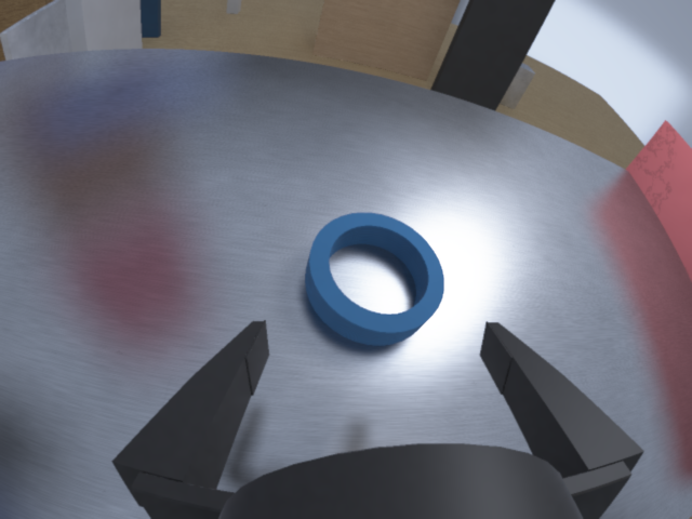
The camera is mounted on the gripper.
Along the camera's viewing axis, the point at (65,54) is 38.8 cm out.
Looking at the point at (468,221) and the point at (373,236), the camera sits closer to the point at (373,236).
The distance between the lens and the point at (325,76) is 45.8 cm.
